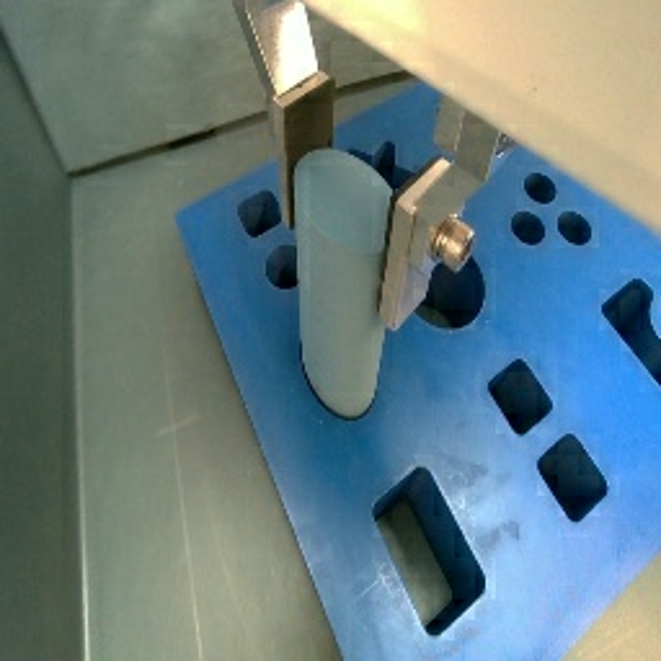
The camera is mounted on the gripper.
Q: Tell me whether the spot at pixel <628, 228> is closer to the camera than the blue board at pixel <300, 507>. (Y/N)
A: N.
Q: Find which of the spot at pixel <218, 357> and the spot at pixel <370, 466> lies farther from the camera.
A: spot at pixel <218, 357>
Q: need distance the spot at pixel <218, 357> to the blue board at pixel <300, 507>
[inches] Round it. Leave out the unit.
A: 4
